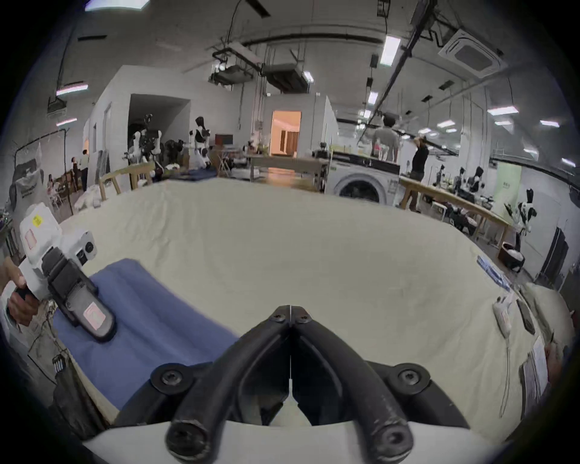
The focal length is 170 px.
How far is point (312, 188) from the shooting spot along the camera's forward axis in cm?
174.6

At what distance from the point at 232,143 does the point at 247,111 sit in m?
1.345

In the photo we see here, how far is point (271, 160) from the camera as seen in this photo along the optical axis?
5.115 feet

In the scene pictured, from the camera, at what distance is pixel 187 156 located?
4.089 metres

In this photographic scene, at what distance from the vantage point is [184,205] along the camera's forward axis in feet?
1.834

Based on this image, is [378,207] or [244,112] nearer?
[378,207]

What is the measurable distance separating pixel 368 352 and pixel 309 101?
6.829m

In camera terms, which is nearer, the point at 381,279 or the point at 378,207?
the point at 381,279

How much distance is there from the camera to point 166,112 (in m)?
3.682

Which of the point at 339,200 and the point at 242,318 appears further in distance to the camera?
the point at 339,200

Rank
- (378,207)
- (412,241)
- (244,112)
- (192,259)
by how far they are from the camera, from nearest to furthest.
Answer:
1. (192,259)
2. (412,241)
3. (378,207)
4. (244,112)

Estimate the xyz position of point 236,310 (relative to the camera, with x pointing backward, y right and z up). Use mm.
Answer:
(-222, -76, -112)

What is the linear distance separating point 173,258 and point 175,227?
15.2cm

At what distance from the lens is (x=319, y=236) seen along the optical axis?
1.494 ft

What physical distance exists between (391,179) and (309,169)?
0.738 meters

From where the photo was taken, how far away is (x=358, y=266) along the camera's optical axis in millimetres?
345

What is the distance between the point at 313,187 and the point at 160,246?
166.0 cm

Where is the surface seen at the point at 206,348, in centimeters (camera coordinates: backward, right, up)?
(-16.0, -10.0, -13.9)

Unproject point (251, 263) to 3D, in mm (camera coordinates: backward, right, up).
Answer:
(-323, -74, -60)

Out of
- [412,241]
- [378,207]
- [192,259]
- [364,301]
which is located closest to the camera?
[364,301]

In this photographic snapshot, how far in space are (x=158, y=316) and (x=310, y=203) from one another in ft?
2.238

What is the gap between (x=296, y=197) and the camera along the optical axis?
817 mm

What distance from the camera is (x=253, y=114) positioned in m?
5.097
